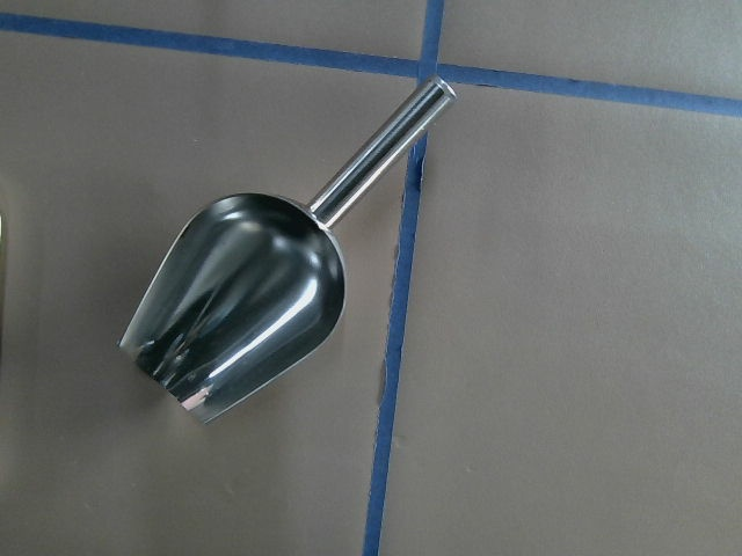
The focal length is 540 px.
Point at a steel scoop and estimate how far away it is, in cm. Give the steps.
Pixel: (237, 307)
Edge pixels: (163, 386), (438, 78)
Span in the image = √((438 − 163)² + (386 − 78)²) = 413 px
Actual span ≈ 23.3 cm
Depth = focal length × actual span / span in the image = 540 × 23.3 / 413 = 30.5 cm
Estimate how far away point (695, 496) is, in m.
0.348
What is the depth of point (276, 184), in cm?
32.5
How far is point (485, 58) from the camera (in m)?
0.321
